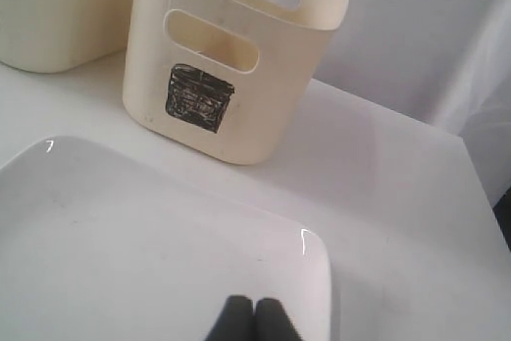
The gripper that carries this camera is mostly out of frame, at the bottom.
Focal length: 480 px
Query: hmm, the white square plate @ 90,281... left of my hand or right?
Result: left
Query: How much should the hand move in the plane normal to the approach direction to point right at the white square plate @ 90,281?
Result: 4.1in to the left, 3.4in down
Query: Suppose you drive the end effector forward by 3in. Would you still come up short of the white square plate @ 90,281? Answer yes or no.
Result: Yes
